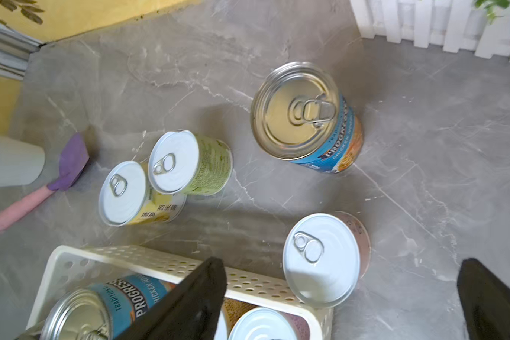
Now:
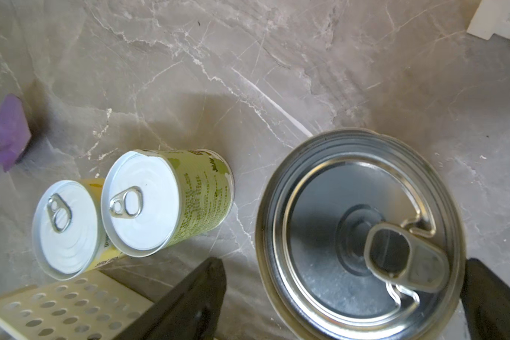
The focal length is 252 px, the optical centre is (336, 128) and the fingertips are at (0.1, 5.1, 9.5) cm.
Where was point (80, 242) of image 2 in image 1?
[132, 199]
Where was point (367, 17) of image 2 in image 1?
[307, 40]
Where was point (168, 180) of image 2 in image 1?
[191, 143]
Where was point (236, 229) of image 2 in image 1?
[235, 186]
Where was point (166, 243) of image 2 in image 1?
[189, 181]
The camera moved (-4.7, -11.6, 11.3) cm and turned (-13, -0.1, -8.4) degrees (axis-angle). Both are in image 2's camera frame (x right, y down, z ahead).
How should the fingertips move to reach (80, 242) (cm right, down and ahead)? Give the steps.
Same point in image 1: (132, 199)
Lens distortion: small
With the camera's turn undone = (132, 199) rotated by (13, 0.1, 8.4) degrees = (134, 111)
Parallax in y = 111 − 242 = -131 px
Pixels from centre = 111 − 128 = -17 px
Depth = (focal length × move down − pixels from centre × move ahead) / parallax = (252 × (-11.6) − (-17) × 11.3) / (-131) = (-2923.2 − (-192.1)) / (-131) = -2731.1 / (-131) = 20.8 cm
Right of the camera ≈ -21.4 cm
Down from the camera ≈ 8.8 cm
From the fingertips = (right, down, depth) − fingertips = (-21.4, 8.8, 20.8) − (0.1, 5.1, 9.5) = (-21.5, 3.7, 11.3) cm
Would the fingertips close on that exact spot? no
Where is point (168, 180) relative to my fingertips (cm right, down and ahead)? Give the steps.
Same point in image 1: (191, 143)
Lens distortion: small
With the camera's turn undone = (191, 143) rotated by (13, 0.1, 8.4) degrees = (192, 64)
Parallax in y = 64 − 180 = -116 px
Pixels from centre = 64 − 128 = -64 px
Depth = (focal length × move down − pixels from centre × move ahead) / parallax = (252 × (-11.6) − (-64) × 11.3) / (-116) = (-2923.2 − (-723.2)) / (-116) = -2200 / (-116) = 19.0 cm
Right of the camera ≈ -12.8 cm
Down from the camera ≈ 3.7 cm
From the fingertips = (right, down, depth) − fingertips = (-12.8, 3.7, 19.0) − (0.1, 5.1, 9.5) = (-12.9, -1.4, 9.5) cm
Would the fingertips close on that exact spot? no
